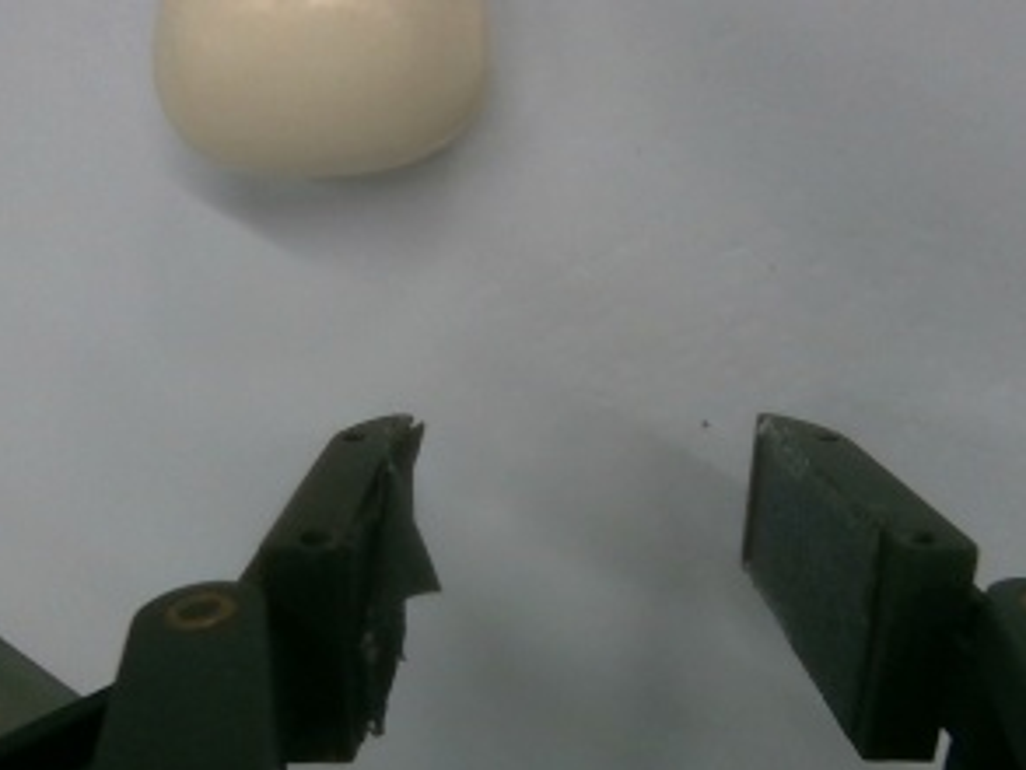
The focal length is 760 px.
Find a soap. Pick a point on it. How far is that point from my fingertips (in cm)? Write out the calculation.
Where the fingertips would meet: pixel (573, 478), depth ≈ 11.2 cm
Soap: pixel (320, 82), depth ≈ 10.7 cm
Forward = object depth - fingertip depth = 10.7 - 11.2 = -0.5 cm
Right of the fingertips ≈ -3.6 cm
Down from the fingertips ≈ -5.7 cm
Distance = √(forward² + right² + down²) = √((-0.5)² + (-3.6)² + (-5.7)²) = 6.8 cm
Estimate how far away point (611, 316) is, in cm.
13.1
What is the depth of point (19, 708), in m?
0.139
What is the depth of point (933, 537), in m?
0.071
